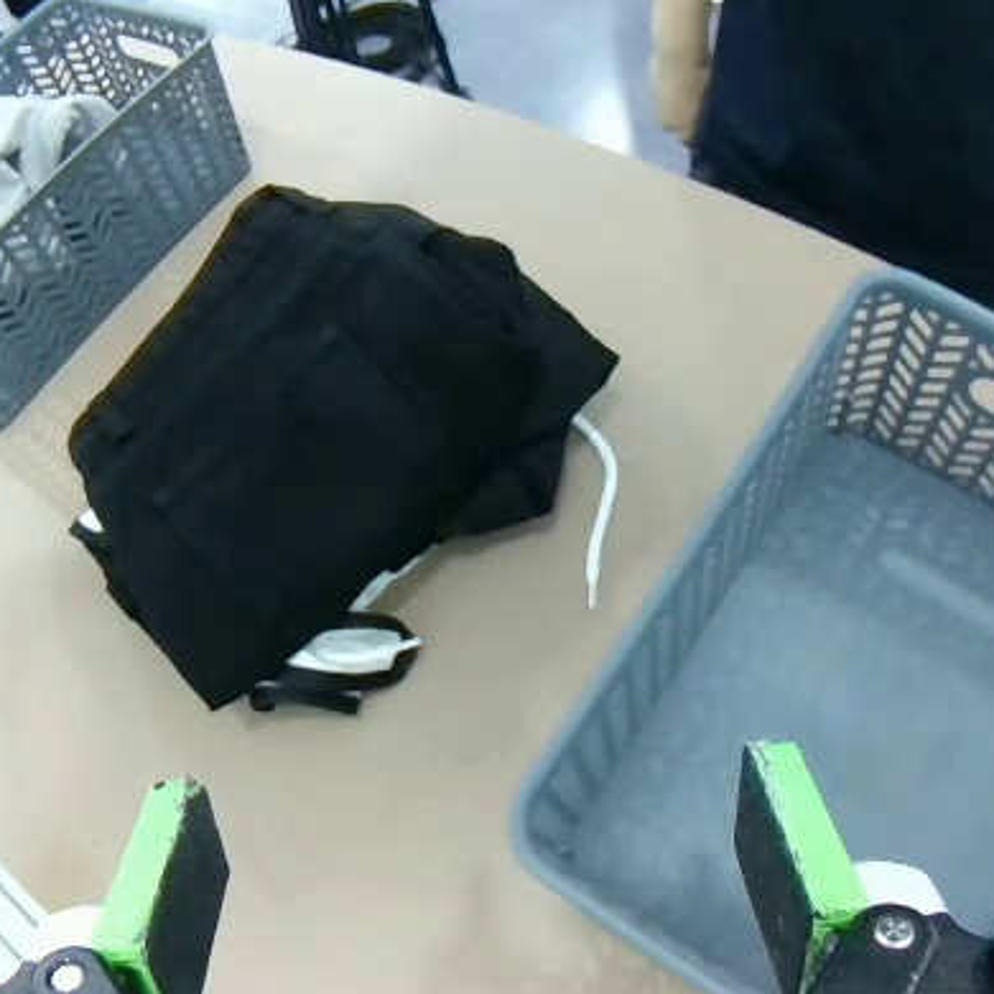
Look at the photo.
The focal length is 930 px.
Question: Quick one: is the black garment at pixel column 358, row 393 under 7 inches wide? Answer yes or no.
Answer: No.

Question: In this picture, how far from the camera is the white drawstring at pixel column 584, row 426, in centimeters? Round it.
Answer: 51 centimeters.

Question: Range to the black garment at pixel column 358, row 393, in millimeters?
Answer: 437 millimeters.

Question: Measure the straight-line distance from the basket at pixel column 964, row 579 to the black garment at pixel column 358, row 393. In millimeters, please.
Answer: 324 millimeters.

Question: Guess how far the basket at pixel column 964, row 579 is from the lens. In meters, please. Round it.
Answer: 0.45 meters.

